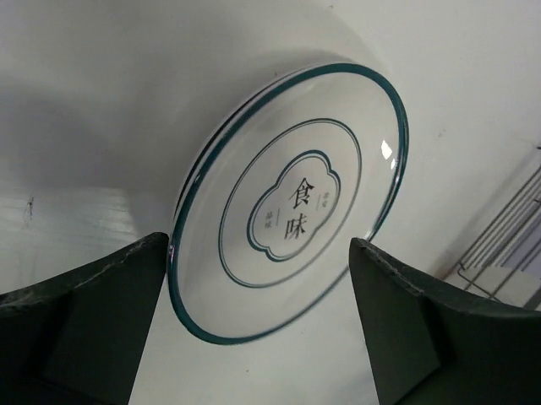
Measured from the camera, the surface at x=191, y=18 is 134 millimeters away.
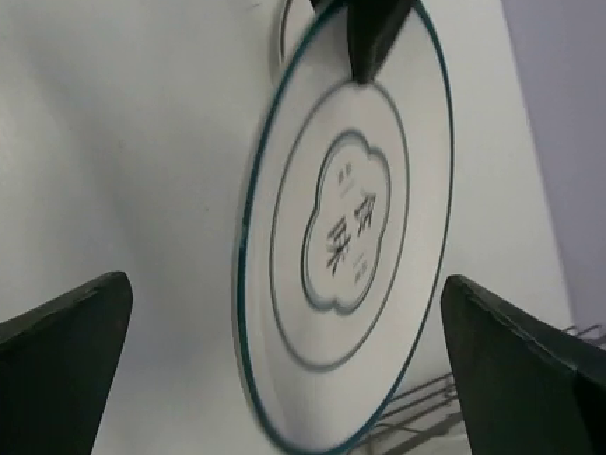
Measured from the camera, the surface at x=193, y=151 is 403 millimeters away.
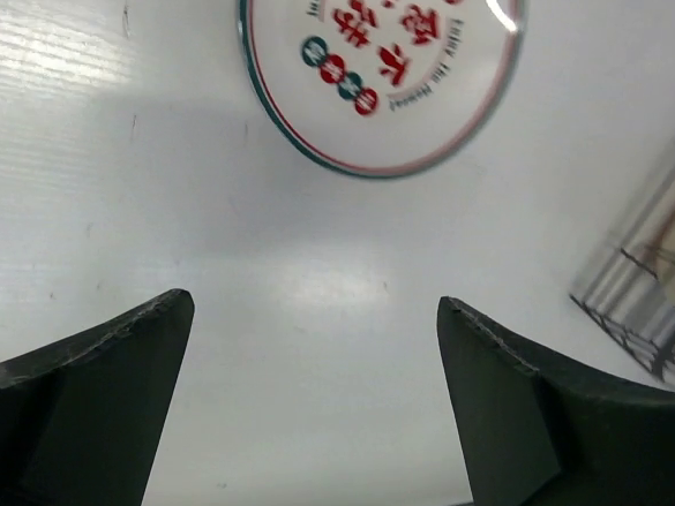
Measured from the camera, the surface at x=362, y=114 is 283 millimeters away.
